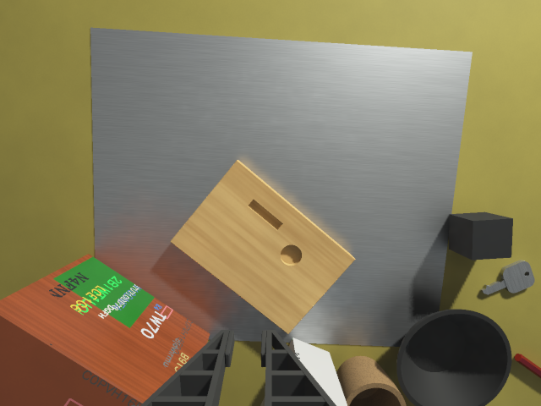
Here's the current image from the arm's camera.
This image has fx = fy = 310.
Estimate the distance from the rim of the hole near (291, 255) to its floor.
about 0.5 centimetres
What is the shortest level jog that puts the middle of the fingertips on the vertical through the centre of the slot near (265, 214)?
about 3.4 centimetres
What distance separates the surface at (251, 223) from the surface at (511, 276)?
about 21.9 centimetres
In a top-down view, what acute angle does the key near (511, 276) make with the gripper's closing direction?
about 24°
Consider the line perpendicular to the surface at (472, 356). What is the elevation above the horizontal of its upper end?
about 40°
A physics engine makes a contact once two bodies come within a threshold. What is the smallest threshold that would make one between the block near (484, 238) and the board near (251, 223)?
about 8.1 centimetres
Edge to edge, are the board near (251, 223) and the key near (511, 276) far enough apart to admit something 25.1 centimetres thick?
no
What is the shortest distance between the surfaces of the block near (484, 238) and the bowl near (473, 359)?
about 3.8 centimetres
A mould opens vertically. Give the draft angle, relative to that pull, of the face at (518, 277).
about 90°
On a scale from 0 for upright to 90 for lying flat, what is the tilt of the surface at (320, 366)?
about 0°
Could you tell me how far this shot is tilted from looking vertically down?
about 8°
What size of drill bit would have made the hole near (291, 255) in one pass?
about 1.7 centimetres
